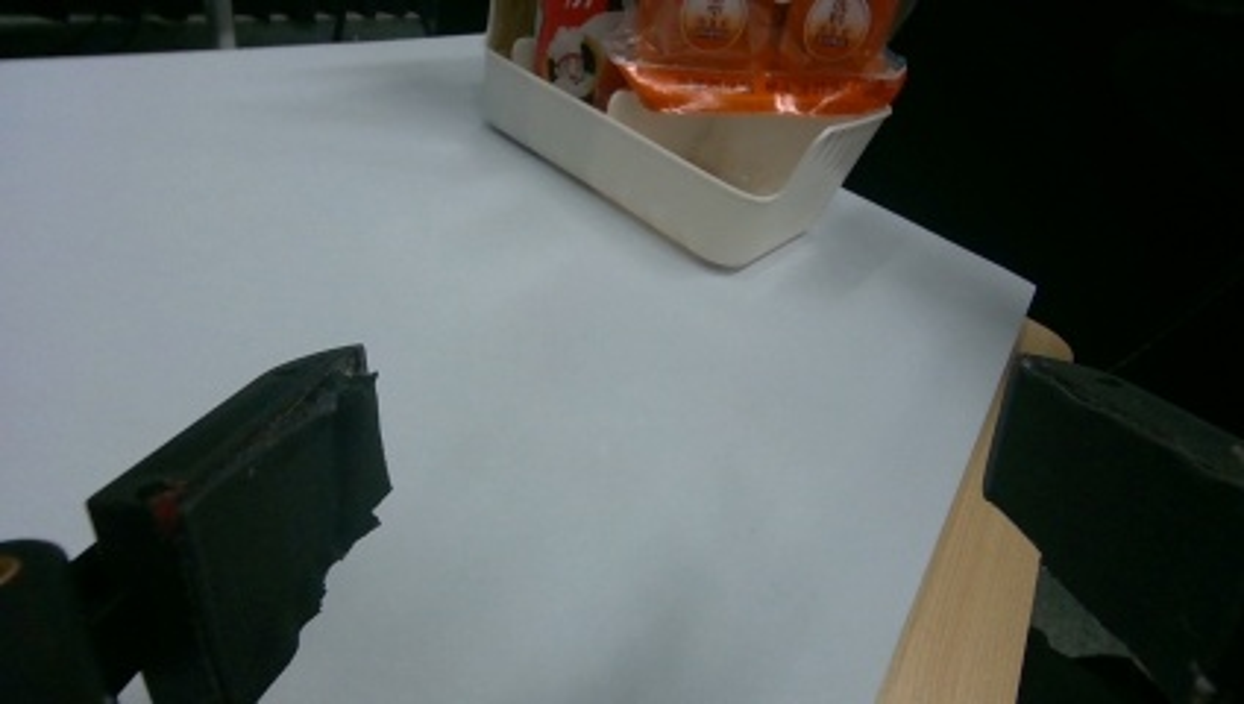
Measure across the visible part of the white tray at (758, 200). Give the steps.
Real span ~ 23.0 cm
Opposite edges: (485, 97), (832, 195)
Span in pixels = sqrt((832 - 485)**2 + (195 - 97)**2) = 361 px
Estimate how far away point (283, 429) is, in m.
0.065
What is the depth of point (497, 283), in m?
0.304
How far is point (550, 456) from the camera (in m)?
0.233
